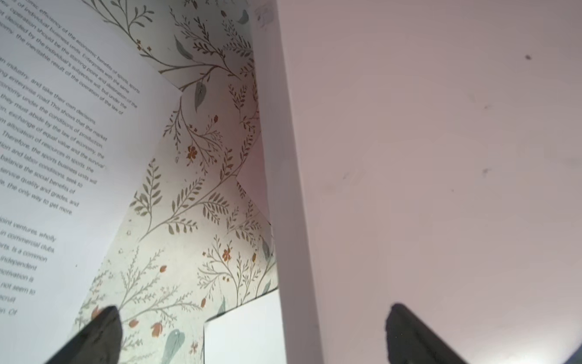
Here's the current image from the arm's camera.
[request] What's the depth of the point at (x=24, y=155) in this frame? No need to be exact.
[reply] The depth at the point at (x=24, y=155) is 17 cm.
[request] What's the depth of the point at (x=407, y=330) in this frame? No need to be exact.
[reply] The depth at the point at (x=407, y=330) is 9 cm.
[request] What's the depth of the point at (x=467, y=75) in this frame? No need to be exact.
[reply] The depth at the point at (x=467, y=75) is 16 cm.
[request] What's the depth of the point at (x=155, y=198) in this frame? No need to be exact.
[reply] The depth at the point at (x=155, y=198) is 25 cm.
[request] What's the depth of the point at (x=101, y=288) in this frame? No need to be exact.
[reply] The depth at the point at (x=101, y=288) is 21 cm.
[request] What's the depth of the point at (x=526, y=178) in this frame? No need to be exact.
[reply] The depth at the point at (x=526, y=178) is 17 cm.
[request] In this picture, how far from the camera is the point at (x=33, y=172)? No need to be exact.
[reply] The z-distance from the camera to the point at (x=33, y=172) is 18 cm.
